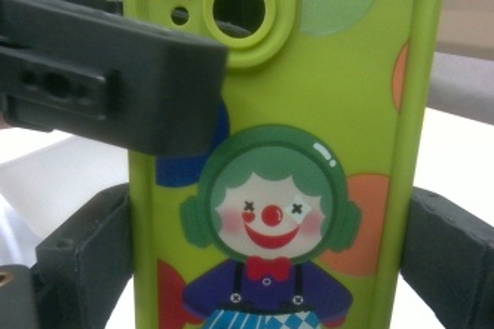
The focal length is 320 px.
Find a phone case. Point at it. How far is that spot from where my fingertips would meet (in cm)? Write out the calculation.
Where the fingertips would meet: pixel (260, 196), depth ≈ 11.2 cm
Phone case: pixel (267, 218), depth ≈ 7.8 cm
Ahead = object depth - fingertip depth = 7.8 - 11.2 = -3.4 cm
Right of the fingertips ≈ -0.1 cm
Down from the fingertips ≈ 0.3 cm
Total distance = √(ahead² + right² + down²) = √((-3.4)² + (-0.1)² + 0.3²) = 3.4 cm
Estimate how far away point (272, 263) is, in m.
0.081
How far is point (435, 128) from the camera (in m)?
0.408
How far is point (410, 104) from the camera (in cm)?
7.1
